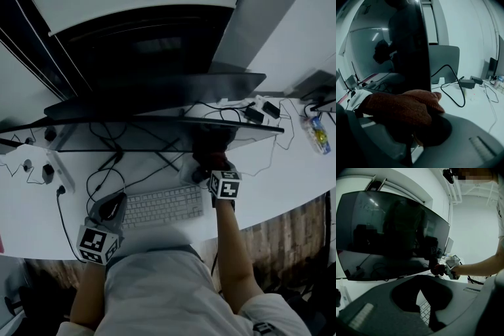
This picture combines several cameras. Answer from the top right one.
Nearer to camera: the spot at (440, 55), or the spot at (453, 75)? the spot at (440, 55)
How much more distant than the power brick at (466, 83) is the spot at (443, 72)? Report lengths in cm. 9.5 cm
Depth to the spot at (451, 88), please. Report lengths in cm. 28.6 cm
For this image, determine the depth of the spot at (436, 80). Report lengths in cm. 35.4 cm
At what distance from the camera does the spot at (446, 63) appear? Report lengths in cm. 27.7 cm
Along the viewing direction, how far away is the spot at (432, 53)? Report lengths in cm. 25.3 cm
